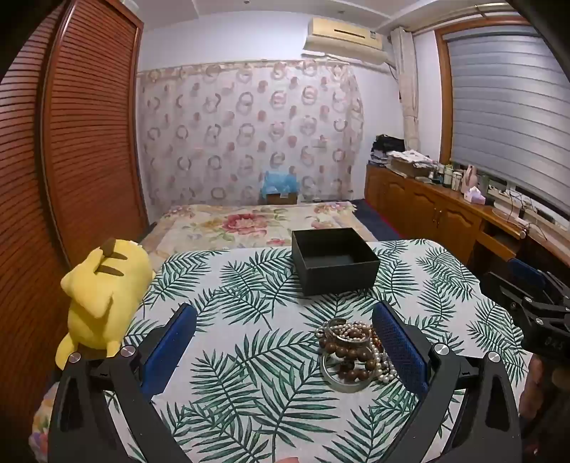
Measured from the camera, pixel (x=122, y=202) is 918 mm away.
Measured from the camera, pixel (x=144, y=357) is 60 mm away.
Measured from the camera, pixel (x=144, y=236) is 1086 mm away.
